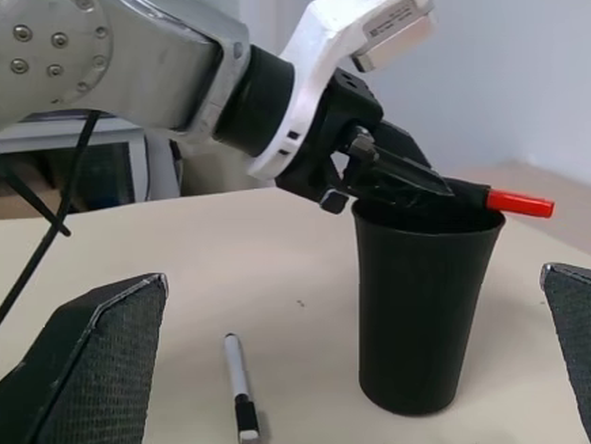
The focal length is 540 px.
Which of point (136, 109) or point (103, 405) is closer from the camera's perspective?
point (103, 405)

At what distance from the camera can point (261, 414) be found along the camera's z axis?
0.986ft

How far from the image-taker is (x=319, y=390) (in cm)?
32.0

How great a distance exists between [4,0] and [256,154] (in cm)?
11.1

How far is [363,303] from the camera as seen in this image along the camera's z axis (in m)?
0.289

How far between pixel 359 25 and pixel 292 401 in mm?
208

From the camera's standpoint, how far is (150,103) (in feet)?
0.737

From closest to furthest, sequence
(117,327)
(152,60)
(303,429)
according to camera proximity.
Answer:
(117,327), (152,60), (303,429)

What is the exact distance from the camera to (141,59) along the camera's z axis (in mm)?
212

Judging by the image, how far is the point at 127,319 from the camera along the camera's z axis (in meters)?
0.082

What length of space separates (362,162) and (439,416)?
154 mm

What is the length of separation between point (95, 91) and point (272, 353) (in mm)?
208

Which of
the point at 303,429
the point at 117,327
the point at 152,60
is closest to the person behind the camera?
the point at 117,327

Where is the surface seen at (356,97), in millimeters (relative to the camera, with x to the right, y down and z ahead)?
(28, -56, 246)

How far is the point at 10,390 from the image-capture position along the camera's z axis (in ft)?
0.200

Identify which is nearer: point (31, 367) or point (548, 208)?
point (31, 367)

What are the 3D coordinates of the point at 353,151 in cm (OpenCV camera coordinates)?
(2.6, -3.2, 24.5)

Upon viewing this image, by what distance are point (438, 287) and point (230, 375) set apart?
0.475 ft

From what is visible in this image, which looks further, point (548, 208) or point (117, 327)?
point (548, 208)

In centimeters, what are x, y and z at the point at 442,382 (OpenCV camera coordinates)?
(8.0, 8.7, 28.5)

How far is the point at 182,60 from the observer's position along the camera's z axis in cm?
21.8

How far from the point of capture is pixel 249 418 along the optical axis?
28.2 centimetres

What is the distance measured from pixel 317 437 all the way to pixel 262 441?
0.097 feet
